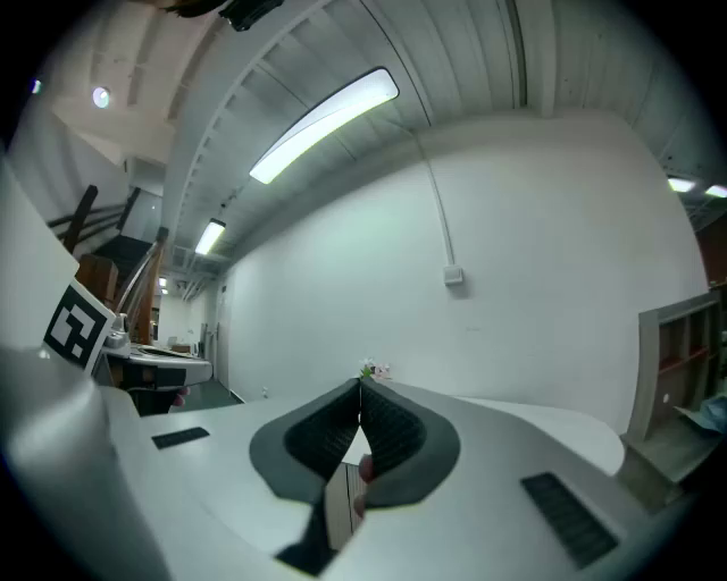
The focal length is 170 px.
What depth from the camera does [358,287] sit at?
1.054 metres

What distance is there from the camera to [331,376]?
1053mm

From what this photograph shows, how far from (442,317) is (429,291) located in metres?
0.142

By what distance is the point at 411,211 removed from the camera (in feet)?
3.093

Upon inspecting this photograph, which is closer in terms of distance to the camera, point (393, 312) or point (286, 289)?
point (393, 312)

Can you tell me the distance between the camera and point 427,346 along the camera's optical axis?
777mm

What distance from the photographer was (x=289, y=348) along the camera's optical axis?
1331 mm

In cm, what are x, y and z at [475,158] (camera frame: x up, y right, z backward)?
(80.6, 66.9, -76.1)

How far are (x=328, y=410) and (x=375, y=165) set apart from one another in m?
1.540

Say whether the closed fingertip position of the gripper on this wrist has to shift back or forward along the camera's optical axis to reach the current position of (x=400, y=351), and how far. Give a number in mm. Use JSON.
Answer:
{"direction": "forward", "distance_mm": 739}

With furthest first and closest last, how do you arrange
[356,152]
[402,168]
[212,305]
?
[212,305]
[356,152]
[402,168]

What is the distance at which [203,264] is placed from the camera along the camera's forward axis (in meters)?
2.981

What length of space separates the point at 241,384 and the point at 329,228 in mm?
2207

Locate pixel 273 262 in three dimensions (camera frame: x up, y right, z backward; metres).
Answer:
(0.327, -0.975, -1.719)

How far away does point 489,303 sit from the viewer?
66.3 centimetres

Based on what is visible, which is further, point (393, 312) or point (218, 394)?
point (218, 394)

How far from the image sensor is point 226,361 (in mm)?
2204

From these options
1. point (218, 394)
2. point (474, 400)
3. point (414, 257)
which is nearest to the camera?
point (474, 400)

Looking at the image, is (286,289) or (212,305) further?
(212,305)

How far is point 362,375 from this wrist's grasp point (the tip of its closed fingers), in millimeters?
688

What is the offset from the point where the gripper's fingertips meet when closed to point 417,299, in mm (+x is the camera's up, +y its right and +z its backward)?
(22, 281, -742)

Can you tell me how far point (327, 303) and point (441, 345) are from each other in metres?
0.765

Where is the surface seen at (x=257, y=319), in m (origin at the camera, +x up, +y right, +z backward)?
(-0.295, -1.177, -1.720)

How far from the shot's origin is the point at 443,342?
0.742 metres

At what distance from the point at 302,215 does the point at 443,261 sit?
1.408 metres

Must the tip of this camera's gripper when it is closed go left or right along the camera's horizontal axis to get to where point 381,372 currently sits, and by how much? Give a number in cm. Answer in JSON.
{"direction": "right", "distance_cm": 8.1}

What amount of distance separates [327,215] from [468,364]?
1423 mm
